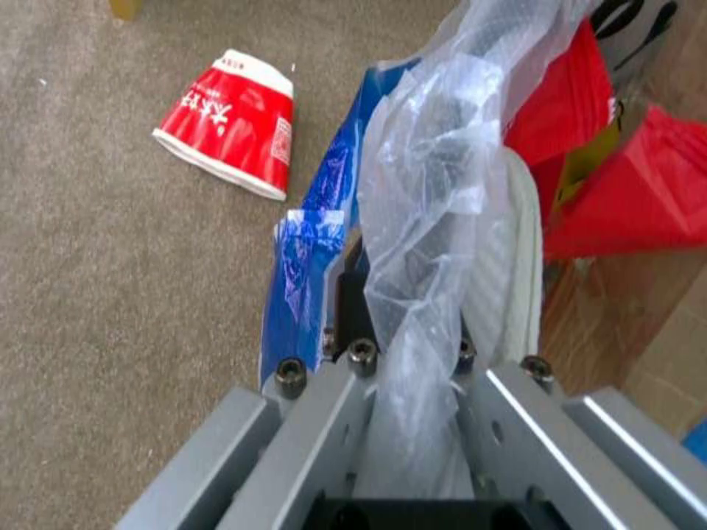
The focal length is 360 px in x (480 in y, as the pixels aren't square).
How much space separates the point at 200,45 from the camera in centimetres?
47.8

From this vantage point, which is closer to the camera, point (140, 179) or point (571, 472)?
point (571, 472)

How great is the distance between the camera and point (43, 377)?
0.327 metres

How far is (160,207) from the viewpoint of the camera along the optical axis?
39.7cm

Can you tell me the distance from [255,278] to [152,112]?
0.204 m

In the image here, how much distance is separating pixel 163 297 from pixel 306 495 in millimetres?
356

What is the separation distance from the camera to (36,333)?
33.7cm

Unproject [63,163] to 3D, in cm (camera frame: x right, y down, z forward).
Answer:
(-31.7, -8.5, 39.1)

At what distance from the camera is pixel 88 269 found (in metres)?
0.363

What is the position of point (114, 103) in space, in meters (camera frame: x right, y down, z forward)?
(-0.284, -0.145, 0.426)

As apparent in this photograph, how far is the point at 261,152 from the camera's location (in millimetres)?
405

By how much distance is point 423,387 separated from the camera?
0.304ft

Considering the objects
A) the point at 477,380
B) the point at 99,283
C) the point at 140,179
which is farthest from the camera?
the point at 140,179

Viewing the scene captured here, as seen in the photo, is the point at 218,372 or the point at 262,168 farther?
the point at 262,168

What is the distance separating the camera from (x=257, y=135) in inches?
16.03

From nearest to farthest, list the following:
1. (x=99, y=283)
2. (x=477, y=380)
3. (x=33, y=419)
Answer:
(x=477, y=380), (x=33, y=419), (x=99, y=283)

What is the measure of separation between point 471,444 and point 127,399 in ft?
1.136

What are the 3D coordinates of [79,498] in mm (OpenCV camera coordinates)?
(-235, 149, 305)

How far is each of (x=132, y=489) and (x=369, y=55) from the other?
1.600ft

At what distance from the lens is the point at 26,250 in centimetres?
35.7

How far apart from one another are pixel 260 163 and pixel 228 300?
0.119 m

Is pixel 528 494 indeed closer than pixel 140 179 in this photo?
Yes

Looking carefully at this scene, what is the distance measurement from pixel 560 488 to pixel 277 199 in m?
0.386
